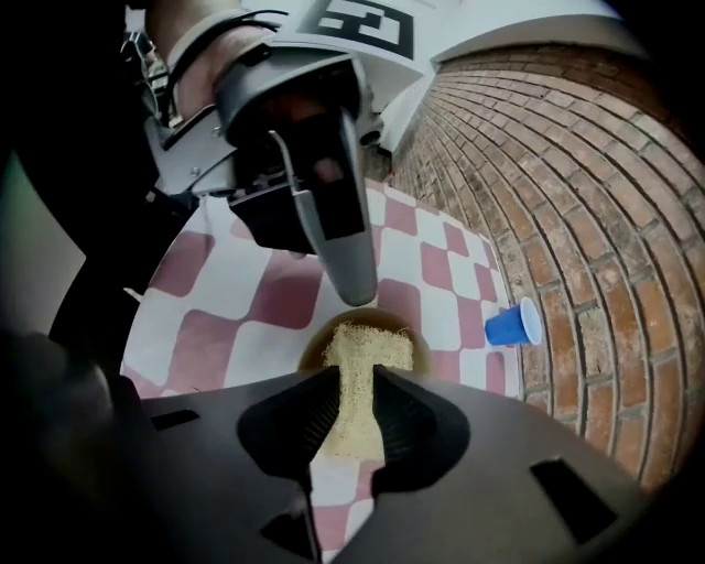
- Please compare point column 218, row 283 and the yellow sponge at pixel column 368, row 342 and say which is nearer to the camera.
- The yellow sponge at pixel column 368, row 342 is nearer.
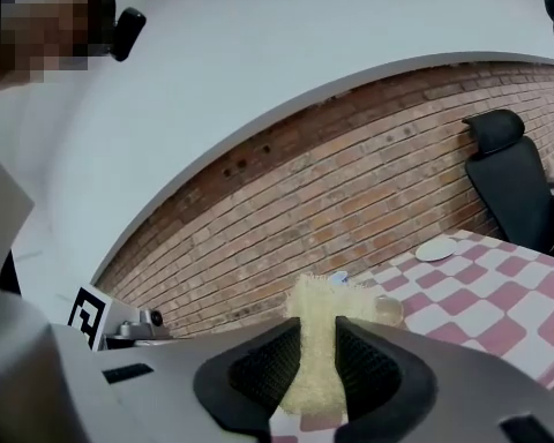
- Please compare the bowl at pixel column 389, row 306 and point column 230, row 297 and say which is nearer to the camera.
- The bowl at pixel column 389, row 306 is nearer.
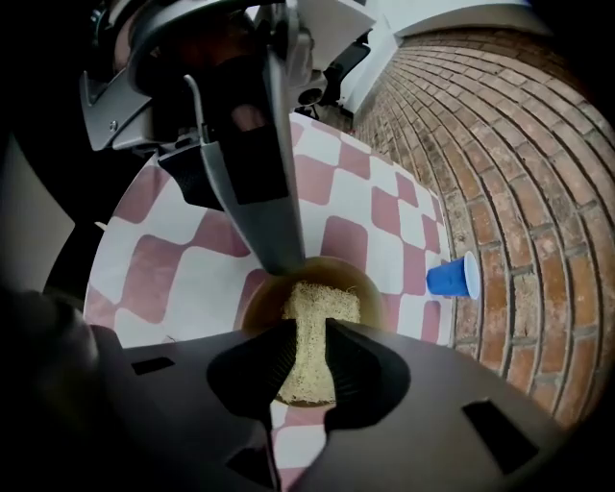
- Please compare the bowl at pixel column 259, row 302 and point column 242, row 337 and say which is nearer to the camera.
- Point column 242, row 337 is nearer.
